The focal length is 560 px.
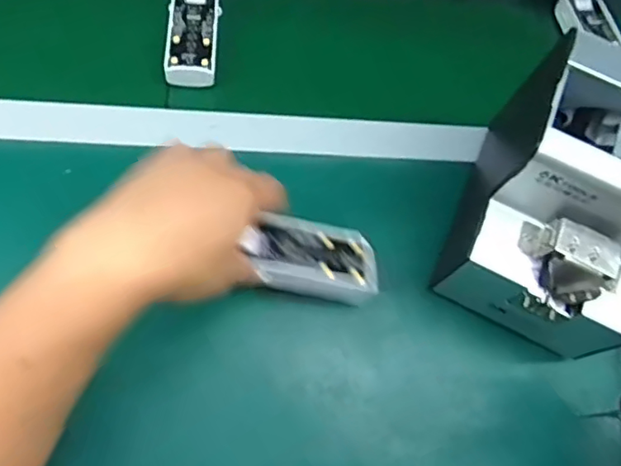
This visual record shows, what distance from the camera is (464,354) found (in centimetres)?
45.3

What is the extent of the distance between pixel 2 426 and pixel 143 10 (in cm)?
44.5

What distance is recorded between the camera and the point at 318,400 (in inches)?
16.80

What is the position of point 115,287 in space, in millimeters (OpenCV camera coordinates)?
(-104, 28, 294)

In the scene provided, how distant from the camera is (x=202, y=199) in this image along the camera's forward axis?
0.321 metres

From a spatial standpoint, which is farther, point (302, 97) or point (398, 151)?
point (302, 97)

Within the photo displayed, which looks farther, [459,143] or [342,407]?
[459,143]

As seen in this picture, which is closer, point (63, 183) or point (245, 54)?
point (63, 183)

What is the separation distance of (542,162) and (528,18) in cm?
35.4

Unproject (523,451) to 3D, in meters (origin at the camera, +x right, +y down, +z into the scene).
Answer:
(0.159, 0.162, 0.439)

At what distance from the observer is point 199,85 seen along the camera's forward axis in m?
0.504

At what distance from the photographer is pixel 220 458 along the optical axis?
0.426 m

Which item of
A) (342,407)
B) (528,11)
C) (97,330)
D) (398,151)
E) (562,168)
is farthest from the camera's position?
(528,11)

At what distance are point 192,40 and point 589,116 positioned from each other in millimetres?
340

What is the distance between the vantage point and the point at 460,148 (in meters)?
0.525

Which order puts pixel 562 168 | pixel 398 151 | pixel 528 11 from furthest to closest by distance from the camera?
pixel 528 11
pixel 398 151
pixel 562 168

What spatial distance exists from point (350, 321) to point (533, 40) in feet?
1.356

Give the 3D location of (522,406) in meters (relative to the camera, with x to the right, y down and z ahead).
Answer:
(0.163, 0.132, 0.452)

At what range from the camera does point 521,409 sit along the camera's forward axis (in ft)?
1.480

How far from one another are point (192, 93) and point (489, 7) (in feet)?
1.234

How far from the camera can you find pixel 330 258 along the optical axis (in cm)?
42.3

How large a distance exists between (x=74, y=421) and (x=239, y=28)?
465 mm

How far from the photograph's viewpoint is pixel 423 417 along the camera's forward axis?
1.418ft
